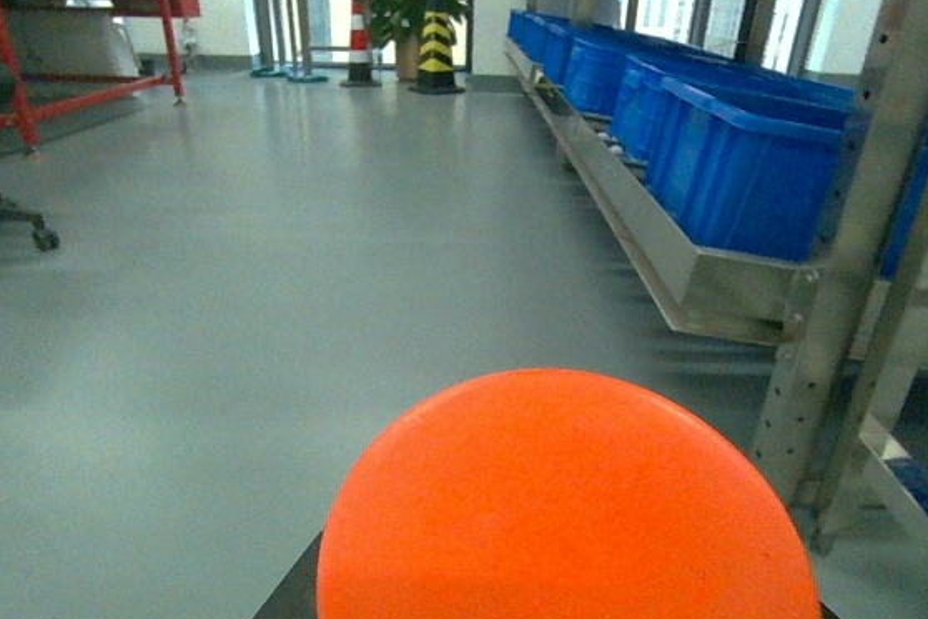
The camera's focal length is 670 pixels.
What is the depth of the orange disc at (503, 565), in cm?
6.6
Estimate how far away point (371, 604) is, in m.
0.063
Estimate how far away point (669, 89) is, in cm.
99.1
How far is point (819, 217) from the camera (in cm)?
80.6
